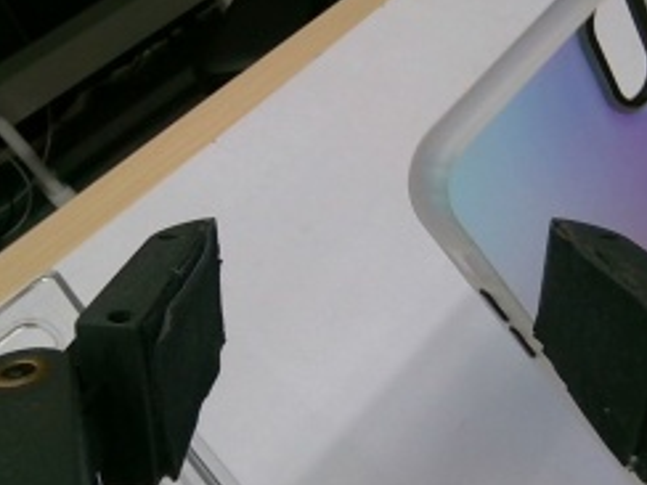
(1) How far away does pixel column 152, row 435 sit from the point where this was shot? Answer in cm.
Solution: Somewhere near 7.4 cm.
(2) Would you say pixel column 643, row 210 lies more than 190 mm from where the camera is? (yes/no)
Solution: No.
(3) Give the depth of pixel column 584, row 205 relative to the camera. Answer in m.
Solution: The camera is 0.127 m from pixel column 584, row 205.
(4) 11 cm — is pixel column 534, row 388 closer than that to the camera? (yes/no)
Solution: No.
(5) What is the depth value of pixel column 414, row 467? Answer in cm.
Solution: Looks like 23.9 cm.
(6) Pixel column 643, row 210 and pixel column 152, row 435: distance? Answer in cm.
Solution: Straight line: 12.1 cm.
